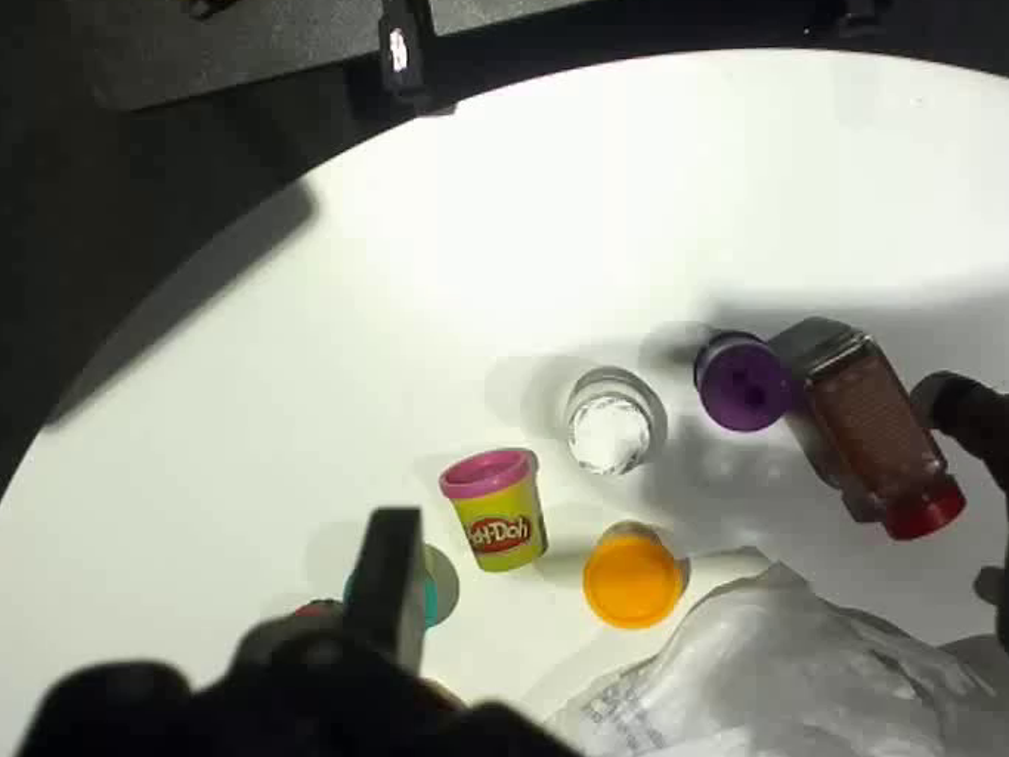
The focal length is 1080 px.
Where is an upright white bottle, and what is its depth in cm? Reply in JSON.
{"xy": [612, 428], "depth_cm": 57.8}
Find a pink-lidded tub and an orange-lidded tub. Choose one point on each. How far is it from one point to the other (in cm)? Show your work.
Pink-lidded tub: pixel (497, 512), depth: about 57.8 cm
Orange-lidded tub: pixel (634, 578), depth: about 56.0 cm
Gap in the image plane: about 7.8 cm
Depth gap = 57.8 - 56.0 = 1.8 cm
Straight-line distance = sqrt(gap in the image plane^2 + depth gap^2) = sqrt(7.8^2 + 1.8^2) = 8.0 cm
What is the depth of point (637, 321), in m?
0.596
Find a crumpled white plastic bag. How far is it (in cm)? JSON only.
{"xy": [804, 688], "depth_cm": 60.5}
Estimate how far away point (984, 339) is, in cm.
57.6
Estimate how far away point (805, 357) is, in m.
0.576
